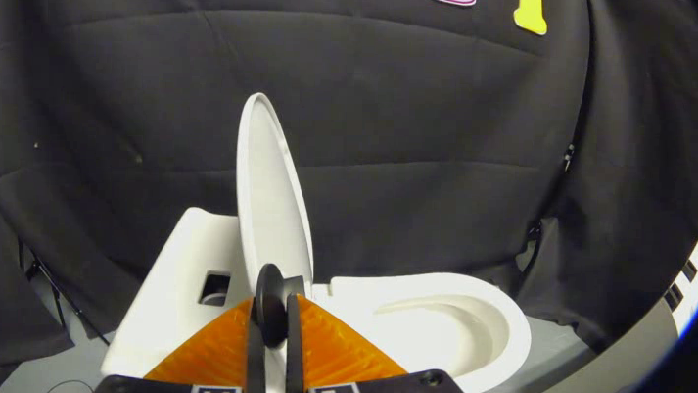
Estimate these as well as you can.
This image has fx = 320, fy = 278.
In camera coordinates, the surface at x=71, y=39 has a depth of 39.5 centimetres.
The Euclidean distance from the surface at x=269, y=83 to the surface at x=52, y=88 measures 50.3 centimetres.
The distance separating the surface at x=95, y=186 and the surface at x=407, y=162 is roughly 78.5 centimetres.
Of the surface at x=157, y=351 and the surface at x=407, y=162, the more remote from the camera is the surface at x=407, y=162.
